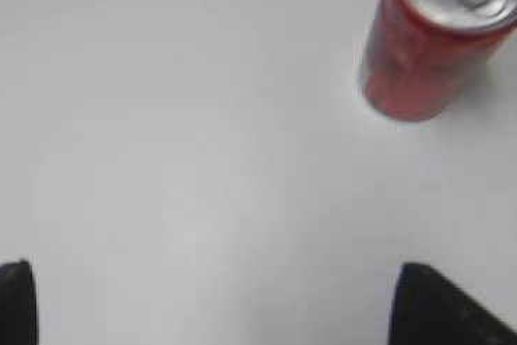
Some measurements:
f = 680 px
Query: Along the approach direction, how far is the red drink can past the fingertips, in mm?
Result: ~167 mm.
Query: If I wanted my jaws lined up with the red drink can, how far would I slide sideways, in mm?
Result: Right by 92 mm.
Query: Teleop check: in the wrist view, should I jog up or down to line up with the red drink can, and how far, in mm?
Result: Up by 22 mm.
